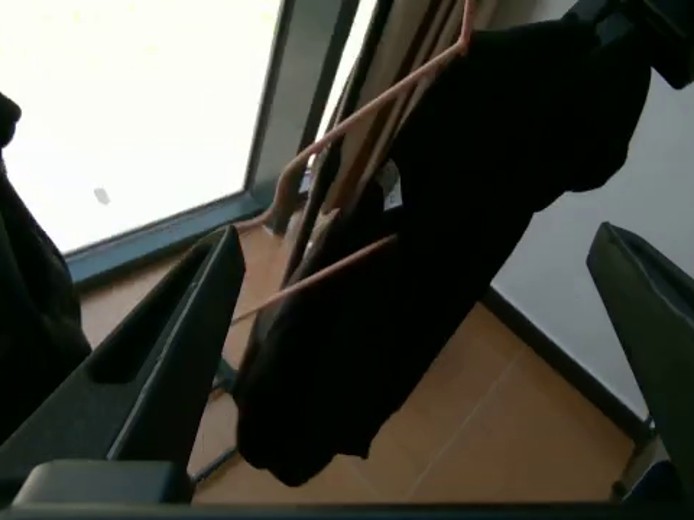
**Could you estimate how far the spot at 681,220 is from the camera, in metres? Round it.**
Depth: 1.15 metres.

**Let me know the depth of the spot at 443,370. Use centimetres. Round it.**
Its depth is about 152 centimetres.

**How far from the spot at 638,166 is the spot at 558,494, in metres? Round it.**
0.97 metres or so.

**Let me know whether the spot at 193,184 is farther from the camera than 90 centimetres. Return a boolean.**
True

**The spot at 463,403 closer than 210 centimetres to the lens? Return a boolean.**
True

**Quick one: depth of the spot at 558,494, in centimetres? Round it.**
Depth: 134 centimetres.

